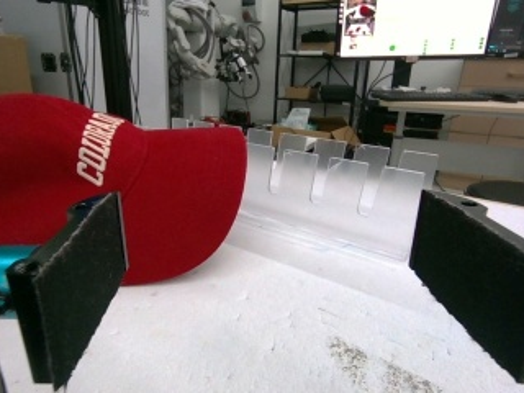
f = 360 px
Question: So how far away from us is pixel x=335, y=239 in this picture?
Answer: 11.4in

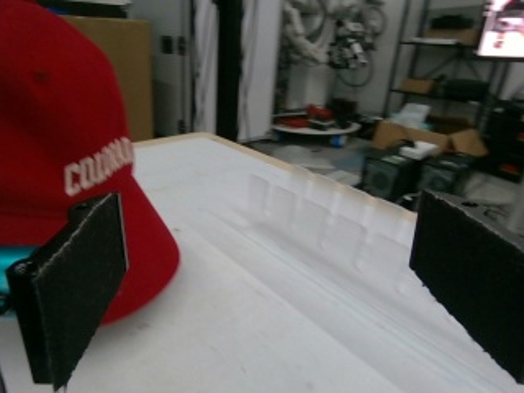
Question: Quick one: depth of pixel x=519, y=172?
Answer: 98.3in

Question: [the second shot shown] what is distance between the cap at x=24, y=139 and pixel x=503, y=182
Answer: 113.0in

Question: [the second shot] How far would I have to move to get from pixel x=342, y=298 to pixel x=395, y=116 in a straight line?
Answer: 111.5in

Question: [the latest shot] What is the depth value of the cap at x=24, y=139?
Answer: 7.7in

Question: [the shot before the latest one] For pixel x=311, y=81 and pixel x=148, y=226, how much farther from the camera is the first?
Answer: 129.8in

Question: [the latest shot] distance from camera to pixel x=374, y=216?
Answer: 14.3in

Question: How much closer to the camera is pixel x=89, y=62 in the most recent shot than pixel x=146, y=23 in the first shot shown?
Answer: 80.4in

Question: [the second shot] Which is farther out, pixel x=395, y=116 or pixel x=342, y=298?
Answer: pixel x=395, y=116

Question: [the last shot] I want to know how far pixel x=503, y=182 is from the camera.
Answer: 97.9in

